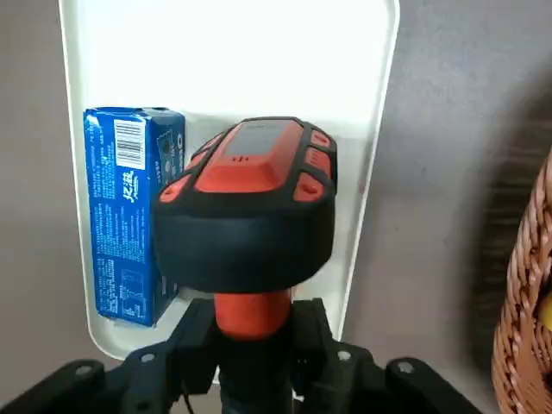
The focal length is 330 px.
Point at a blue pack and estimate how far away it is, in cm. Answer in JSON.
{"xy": [129, 216], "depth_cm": 25.4}
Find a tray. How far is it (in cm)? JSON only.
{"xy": [225, 51], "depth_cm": 26.0}
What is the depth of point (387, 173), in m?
0.26
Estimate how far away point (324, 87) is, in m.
0.25
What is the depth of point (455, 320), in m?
0.28
